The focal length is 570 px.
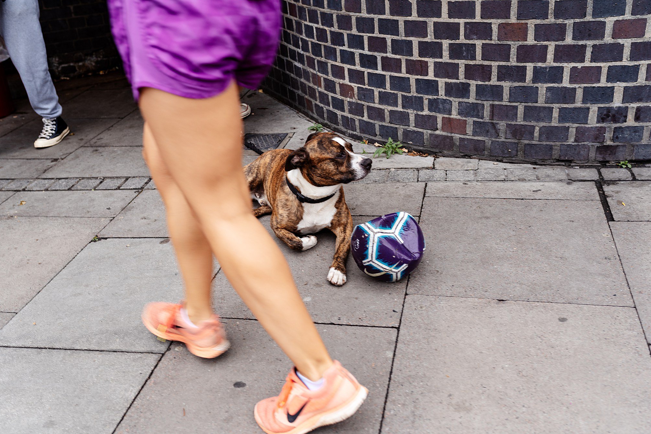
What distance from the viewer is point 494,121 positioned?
4131 mm

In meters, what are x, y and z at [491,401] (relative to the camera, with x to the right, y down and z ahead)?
(0.65, 0.72, 2.21)

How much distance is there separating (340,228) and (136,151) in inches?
104

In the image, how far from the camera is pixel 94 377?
101 inches

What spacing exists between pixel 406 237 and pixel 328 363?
111 cm

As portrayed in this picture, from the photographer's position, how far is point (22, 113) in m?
6.57

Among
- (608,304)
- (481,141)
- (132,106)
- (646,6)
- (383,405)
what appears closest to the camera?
(383,405)

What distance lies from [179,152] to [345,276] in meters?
1.53

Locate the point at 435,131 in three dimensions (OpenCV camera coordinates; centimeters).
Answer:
(85, -66, 440)

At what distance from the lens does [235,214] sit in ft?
6.26

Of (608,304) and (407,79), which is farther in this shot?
(407,79)

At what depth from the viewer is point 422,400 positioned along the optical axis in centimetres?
226

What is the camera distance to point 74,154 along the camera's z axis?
5.30 meters

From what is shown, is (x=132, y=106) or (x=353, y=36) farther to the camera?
(x=132, y=106)

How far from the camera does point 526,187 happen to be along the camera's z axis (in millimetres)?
3834

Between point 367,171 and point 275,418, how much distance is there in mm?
1577

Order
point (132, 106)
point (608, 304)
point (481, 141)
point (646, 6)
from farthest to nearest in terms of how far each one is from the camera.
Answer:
1. point (132, 106)
2. point (481, 141)
3. point (646, 6)
4. point (608, 304)

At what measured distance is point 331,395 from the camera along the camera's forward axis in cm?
198

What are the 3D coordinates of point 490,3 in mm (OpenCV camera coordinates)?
(1087, -1401, 3744)

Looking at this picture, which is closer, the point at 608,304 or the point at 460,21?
the point at 608,304

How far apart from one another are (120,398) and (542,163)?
3183 mm

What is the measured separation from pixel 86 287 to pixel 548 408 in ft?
8.17

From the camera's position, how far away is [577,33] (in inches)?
144
